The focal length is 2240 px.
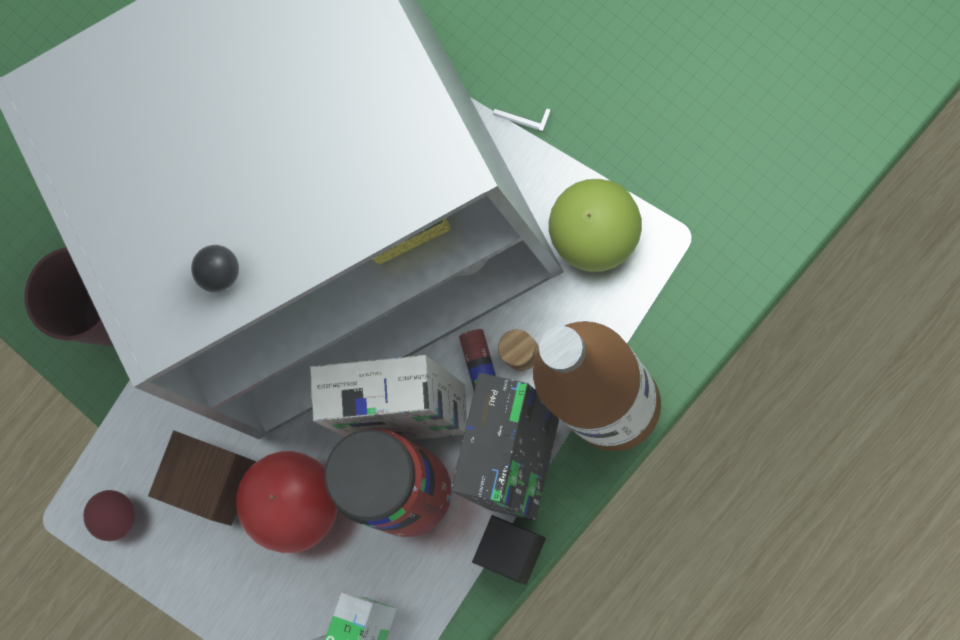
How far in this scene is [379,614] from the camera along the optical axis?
178.2 cm

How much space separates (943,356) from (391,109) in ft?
4.35

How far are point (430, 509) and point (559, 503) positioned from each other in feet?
0.38

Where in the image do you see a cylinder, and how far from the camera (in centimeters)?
(518, 349), 182.2 centimeters

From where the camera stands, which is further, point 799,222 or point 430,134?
point 799,222

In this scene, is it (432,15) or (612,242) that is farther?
(432,15)

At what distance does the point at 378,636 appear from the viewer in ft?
5.91

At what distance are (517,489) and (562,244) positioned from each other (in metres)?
0.21

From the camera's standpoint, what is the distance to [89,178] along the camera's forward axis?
5.268 ft

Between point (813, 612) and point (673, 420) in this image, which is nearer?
point (673, 420)

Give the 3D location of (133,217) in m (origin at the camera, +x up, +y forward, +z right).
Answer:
(0.073, 1.594, -0.247)

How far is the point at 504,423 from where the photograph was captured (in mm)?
1672

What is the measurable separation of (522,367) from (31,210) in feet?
1.52

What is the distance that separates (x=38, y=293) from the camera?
6.059 ft

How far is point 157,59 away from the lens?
63.45 inches

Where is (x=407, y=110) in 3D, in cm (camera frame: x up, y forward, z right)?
(14.7, 157.0, -5.1)

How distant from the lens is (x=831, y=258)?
277.2 centimetres

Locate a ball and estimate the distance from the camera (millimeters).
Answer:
[215,268], 1542 millimeters

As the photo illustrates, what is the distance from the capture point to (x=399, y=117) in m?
1.57
